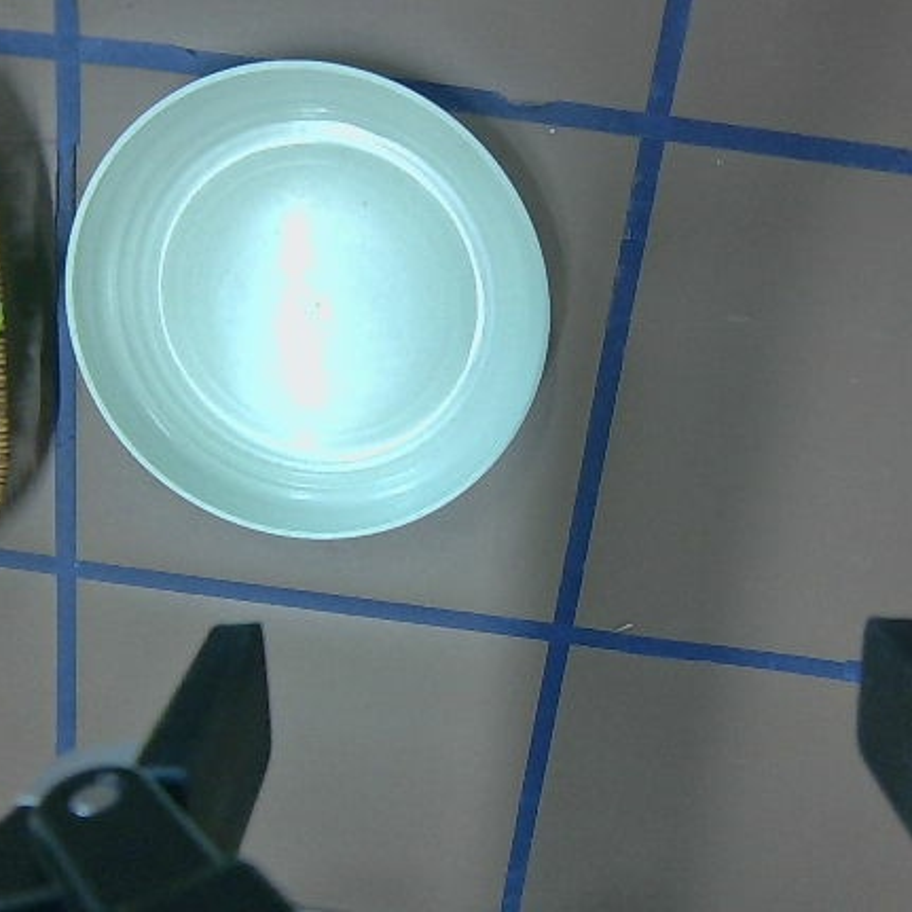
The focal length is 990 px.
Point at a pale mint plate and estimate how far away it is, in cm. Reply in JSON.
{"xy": [307, 288], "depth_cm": 41.6}
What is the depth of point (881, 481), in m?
0.443
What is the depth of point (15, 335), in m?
0.434
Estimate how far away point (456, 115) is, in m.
0.399
